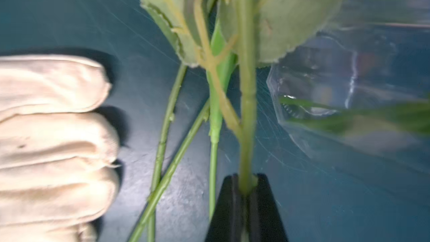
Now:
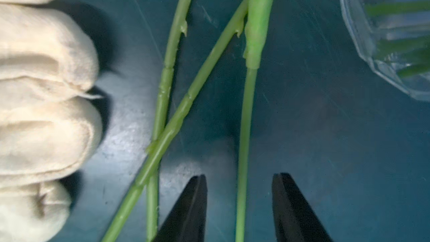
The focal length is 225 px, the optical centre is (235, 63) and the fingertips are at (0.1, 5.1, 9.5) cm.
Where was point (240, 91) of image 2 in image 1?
[208, 158]
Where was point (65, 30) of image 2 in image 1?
[102, 128]
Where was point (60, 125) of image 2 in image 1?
[94, 185]
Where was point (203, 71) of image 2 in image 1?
[184, 144]
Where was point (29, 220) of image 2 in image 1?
out of view
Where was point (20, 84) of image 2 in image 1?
[74, 161]
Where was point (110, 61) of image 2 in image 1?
[124, 140]
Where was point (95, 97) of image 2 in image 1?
[116, 166]
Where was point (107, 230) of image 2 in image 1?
out of view
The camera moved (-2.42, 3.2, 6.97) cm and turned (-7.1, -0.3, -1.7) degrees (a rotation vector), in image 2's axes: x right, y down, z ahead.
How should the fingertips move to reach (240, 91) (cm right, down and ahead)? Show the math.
Same point in image 1: (208, 158)
Lens distortion: small, but non-square pixels can throw off triangulation
Depth ≈ 12.2 cm
Right of the camera = (x − centre x) × depth ÷ focal length = (240 − 235) × 12.2 ÷ 225 = 0.3 cm
Down from the camera = (y − centre y) × depth ÷ focal length = (91 − 63) × 12.2 ÷ 225 = 1.5 cm
Offset = (right, down, depth) − fingertips = (0.3, 1.5, 12.2) − (0.1, 5.1, 9.5) = (0.2, -3.6, 2.7) cm
Between the fingers? no
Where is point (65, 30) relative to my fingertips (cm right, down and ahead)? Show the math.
Same point in image 1: (102, 128)
Lens distortion: small, but non-square pixels can throw off triangulation
Depth ≈ 9.3 cm
Right of the camera = (x − centre x) × depth ÷ focal length = (65 − 235) × 9.3 ÷ 225 = -7.0 cm
Down from the camera = (y − centre y) × depth ÷ focal length = (30 − 63) × 9.3 ÷ 225 = -1.4 cm
Offset = (right, down, depth) − fingertips = (-7.0, -1.4, 9.3) − (0.1, 5.1, 9.5) = (-7.1, -6.5, -0.2) cm
Between the fingers? no
